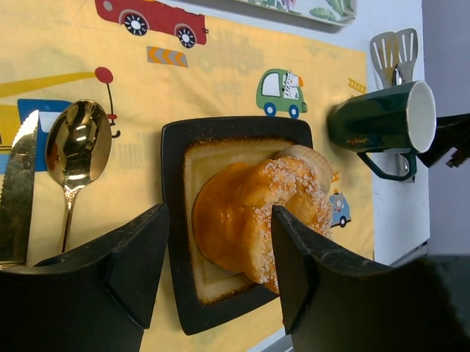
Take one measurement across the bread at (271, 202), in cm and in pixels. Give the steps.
Real size ≈ 12.1 cm
Opposite edges: (218, 265), (306, 163)
Size in the image = sqrt((306 - 218)^2 + (265 - 163)^2) = 135 px
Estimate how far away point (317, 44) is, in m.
0.390
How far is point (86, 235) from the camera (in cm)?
22.4
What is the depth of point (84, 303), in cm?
6.4
